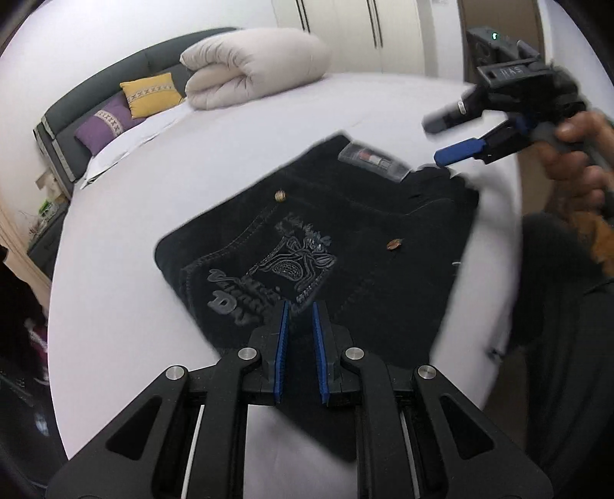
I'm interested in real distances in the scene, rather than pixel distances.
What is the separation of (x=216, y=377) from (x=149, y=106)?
1.724 m

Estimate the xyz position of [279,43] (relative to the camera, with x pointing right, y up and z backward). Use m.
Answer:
(-0.087, 0.842, -0.710)

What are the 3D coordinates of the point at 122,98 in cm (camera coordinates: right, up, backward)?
(-117.0, 99.2, -100.0)

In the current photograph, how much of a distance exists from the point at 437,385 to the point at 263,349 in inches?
2.34

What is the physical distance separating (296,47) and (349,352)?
1136 mm

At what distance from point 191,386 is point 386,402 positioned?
5.7 cm

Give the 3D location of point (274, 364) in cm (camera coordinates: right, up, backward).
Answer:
(-0.8, -3.7, -7.1)

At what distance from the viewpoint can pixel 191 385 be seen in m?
0.060

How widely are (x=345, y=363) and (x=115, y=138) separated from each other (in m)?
1.515

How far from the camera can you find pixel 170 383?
2.19 inches

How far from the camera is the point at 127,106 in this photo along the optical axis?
3.365 ft

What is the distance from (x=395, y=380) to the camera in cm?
6.5

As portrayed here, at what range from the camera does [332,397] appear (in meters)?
0.062

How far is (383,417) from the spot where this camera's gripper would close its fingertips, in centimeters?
8.7

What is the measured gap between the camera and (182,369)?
6.3 centimetres

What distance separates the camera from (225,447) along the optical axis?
0.123 feet

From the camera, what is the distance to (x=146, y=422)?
43 millimetres

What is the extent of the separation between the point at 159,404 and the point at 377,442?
59 mm

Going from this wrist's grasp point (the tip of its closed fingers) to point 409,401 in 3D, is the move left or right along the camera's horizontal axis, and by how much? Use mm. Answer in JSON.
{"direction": "right", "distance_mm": 34}

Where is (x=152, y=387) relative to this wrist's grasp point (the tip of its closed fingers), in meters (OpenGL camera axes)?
(-0.044, -0.006, 0.078)

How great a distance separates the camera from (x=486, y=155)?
15.0cm
